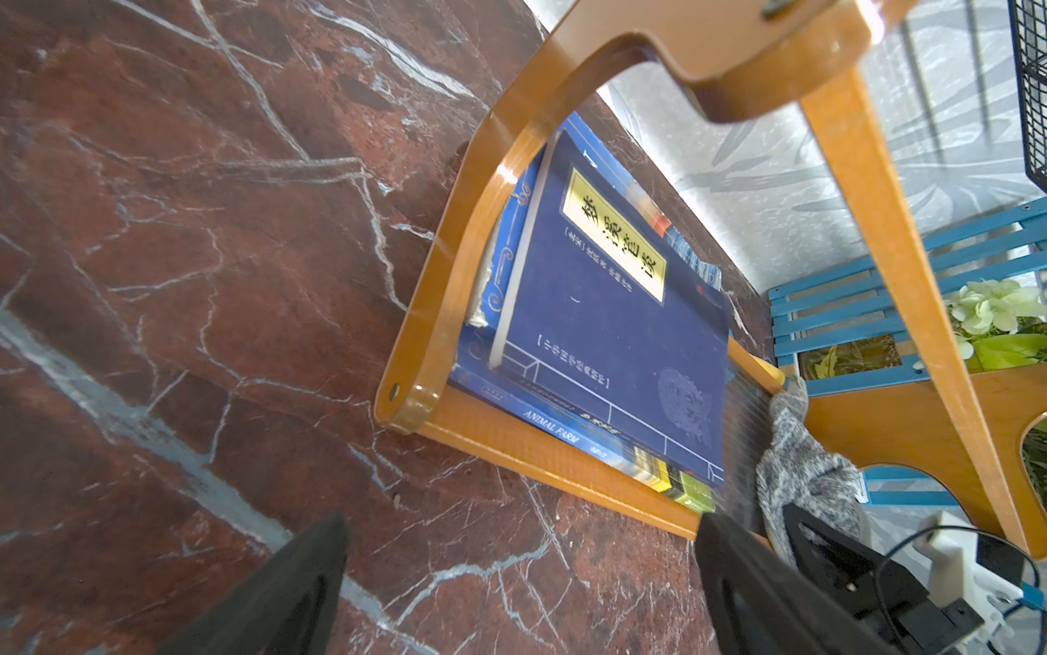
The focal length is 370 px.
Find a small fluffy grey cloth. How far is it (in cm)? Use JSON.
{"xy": [805, 476], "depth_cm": 36.6}
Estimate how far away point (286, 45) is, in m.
0.171
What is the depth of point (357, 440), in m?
0.143
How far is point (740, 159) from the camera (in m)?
0.450
